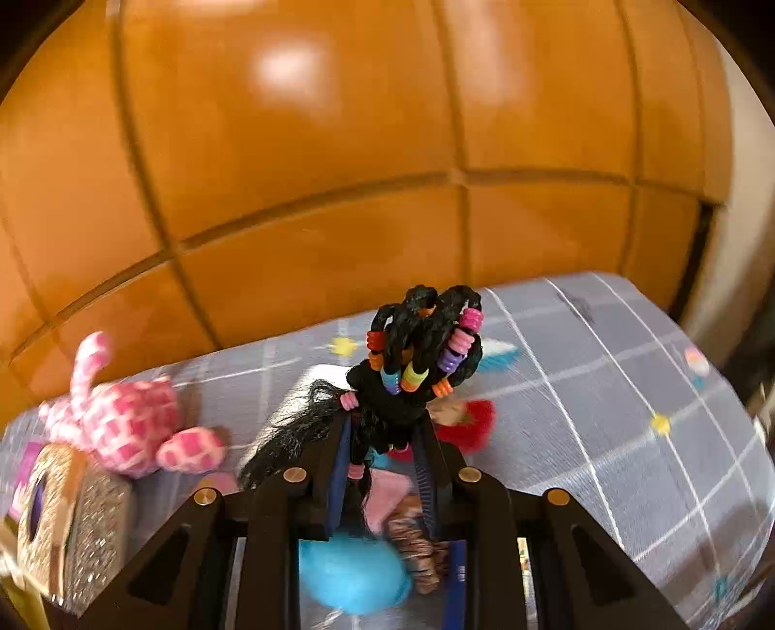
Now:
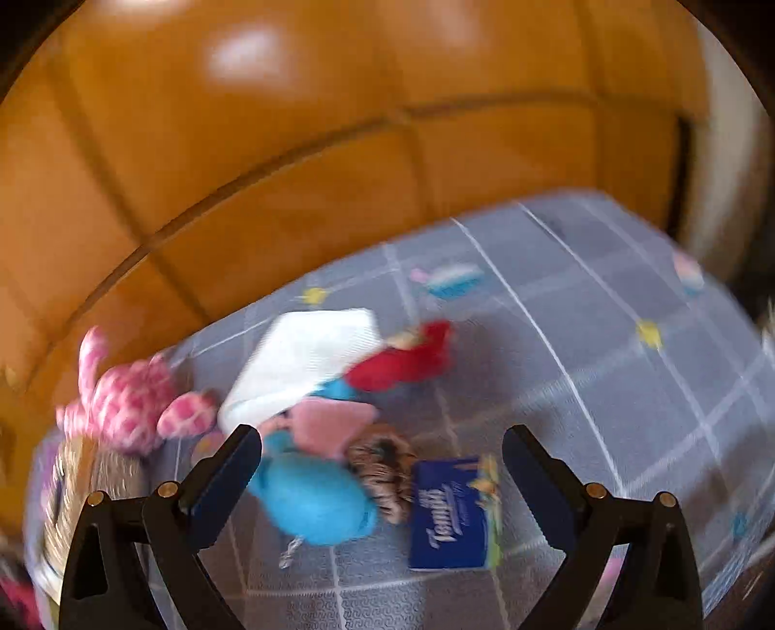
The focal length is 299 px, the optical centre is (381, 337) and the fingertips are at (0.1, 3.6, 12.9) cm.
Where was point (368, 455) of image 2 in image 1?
[409, 530]
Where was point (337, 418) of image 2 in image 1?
[378, 489]
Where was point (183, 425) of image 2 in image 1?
[188, 460]
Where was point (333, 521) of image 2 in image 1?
[375, 594]
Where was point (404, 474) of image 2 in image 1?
[441, 549]
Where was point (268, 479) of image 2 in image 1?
[312, 553]
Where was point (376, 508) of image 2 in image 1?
[412, 581]
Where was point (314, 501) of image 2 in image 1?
[357, 576]
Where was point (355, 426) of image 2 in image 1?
[396, 499]
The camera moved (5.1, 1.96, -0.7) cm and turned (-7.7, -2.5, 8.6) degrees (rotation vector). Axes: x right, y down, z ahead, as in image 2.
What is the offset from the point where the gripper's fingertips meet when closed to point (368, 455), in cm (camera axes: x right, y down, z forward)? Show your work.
In image 1: (409, 530)
Lens distortion: too large to triangulate
Depth ≈ 18.9 cm
Right of the camera ≈ -0.8 cm
Down from the camera ≈ 7.9 cm
From the fingertips = (right, down, depth) - fingertips = (-0.8, 7.9, 18.9) - (0.1, 3.6, 12.9) = (-0.9, 4.3, 6.0) cm
Between the fingers? no
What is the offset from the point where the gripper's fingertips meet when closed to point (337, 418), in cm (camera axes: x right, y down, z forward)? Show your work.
In image 1: (378, 489)
Lens distortion: small
With the camera's turn undone = (378, 489) rotated by (7.7, 2.5, -8.6) degrees = (409, 440)
Shift in x = 409 - 337 = 72 px
Pixels from centre = 409 - 381 = 28 px
Depth = (focal length · move right - pixels from centre · move ahead) / shift = (299 · 5.1 - 28 · (-0.7)) / 72 = (1524.9 - (-19.6)) / 72 = 1544.5 / 72 = 21.5 cm
Right of the camera ≈ -3.2 cm
Down from the camera ≈ 6.0 cm
From the fingertips = (right, down, depth) - fingertips = (-3.2, 6.0, 21.5) - (0.1, 3.6, 12.9) = (-3.3, 2.4, 8.6) cm
Between the fingers? no
